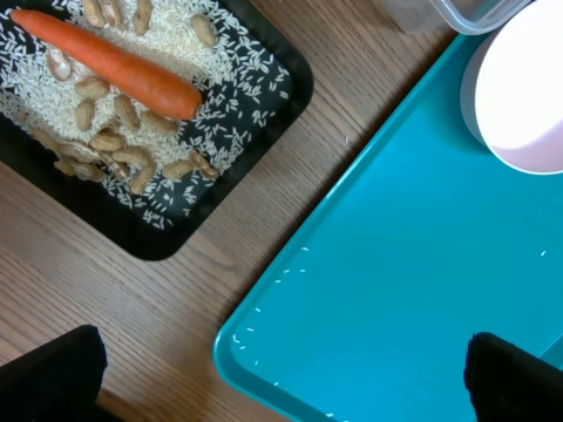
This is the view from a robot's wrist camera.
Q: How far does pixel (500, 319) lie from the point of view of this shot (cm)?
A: 36.3
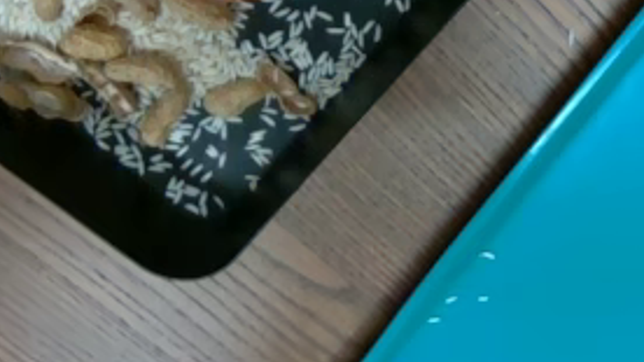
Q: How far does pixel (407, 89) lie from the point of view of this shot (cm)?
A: 30.7
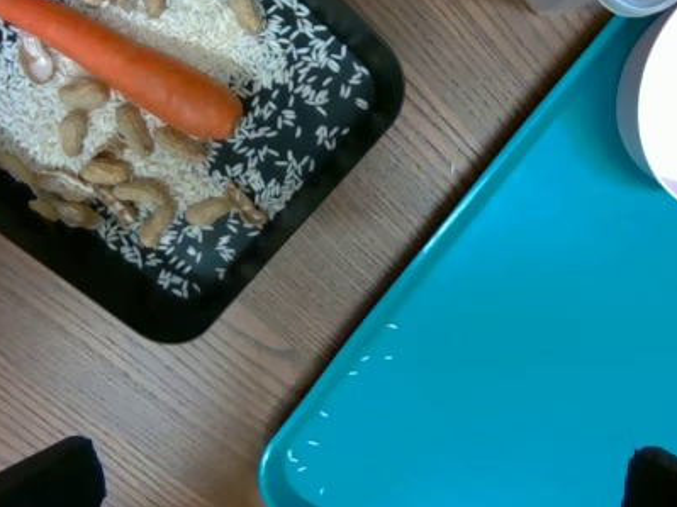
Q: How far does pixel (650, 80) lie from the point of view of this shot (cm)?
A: 28.0
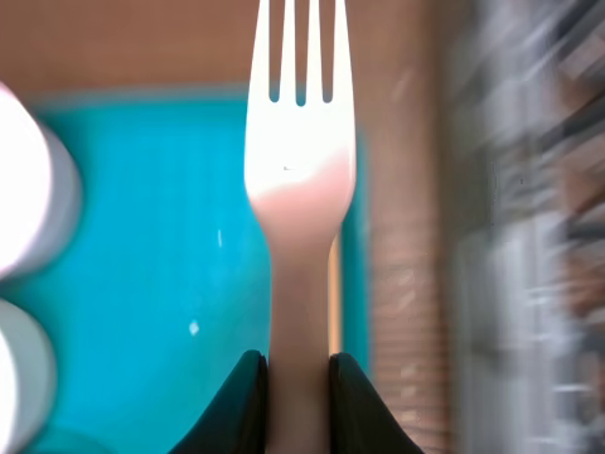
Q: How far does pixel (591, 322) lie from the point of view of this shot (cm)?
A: 22.0
